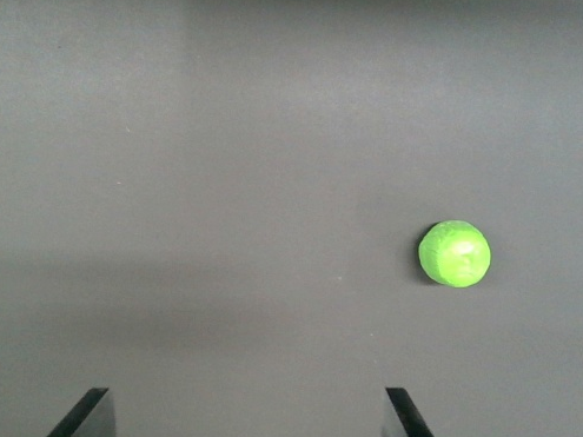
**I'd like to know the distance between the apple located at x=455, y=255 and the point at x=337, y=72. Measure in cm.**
24.2 cm

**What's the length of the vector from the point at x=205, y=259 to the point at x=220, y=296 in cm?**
5.1 cm

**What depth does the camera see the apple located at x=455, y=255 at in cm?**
49.4 cm

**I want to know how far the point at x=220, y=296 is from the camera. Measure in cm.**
56.5 cm

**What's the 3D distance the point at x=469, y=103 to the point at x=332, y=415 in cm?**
42.6 cm

